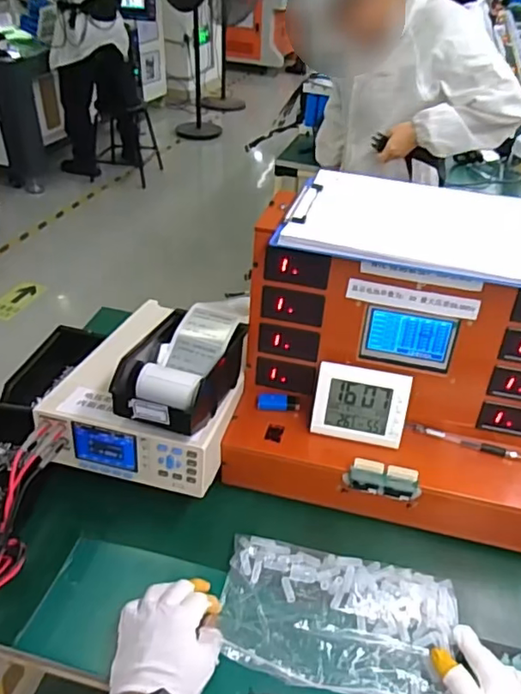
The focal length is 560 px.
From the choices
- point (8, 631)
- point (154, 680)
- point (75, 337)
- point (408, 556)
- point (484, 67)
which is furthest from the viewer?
point (484, 67)

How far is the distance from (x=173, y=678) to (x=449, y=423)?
0.439 metres

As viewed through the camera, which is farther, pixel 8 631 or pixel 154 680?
pixel 8 631

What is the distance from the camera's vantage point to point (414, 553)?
2.250 ft

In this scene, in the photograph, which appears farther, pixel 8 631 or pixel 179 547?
pixel 179 547

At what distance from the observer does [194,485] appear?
65.5 cm

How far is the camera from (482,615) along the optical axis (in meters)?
0.619

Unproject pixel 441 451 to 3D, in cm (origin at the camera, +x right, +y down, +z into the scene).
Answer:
(23.0, 13.3, 69.6)

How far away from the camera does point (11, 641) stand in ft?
1.907

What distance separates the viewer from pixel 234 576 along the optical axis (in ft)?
2.048

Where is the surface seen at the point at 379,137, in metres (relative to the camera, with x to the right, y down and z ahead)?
(0.282, -0.492, 1.325)

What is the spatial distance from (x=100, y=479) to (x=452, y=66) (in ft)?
3.725

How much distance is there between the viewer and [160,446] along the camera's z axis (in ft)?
2.103

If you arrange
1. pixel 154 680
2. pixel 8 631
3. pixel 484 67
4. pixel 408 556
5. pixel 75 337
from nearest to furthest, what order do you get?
pixel 154 680 → pixel 8 631 → pixel 408 556 → pixel 75 337 → pixel 484 67

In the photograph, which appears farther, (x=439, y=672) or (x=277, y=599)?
(x=277, y=599)

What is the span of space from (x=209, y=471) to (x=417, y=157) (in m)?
1.009

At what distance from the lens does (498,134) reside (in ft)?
4.035

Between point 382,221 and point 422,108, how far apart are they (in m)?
0.770

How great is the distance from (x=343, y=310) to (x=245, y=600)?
355mm

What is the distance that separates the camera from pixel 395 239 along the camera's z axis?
2.132 ft

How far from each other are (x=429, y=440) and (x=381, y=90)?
1.017 m

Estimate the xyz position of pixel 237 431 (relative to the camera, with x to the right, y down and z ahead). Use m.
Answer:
(-0.030, 0.112, 0.727)

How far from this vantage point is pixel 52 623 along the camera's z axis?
1.990 ft
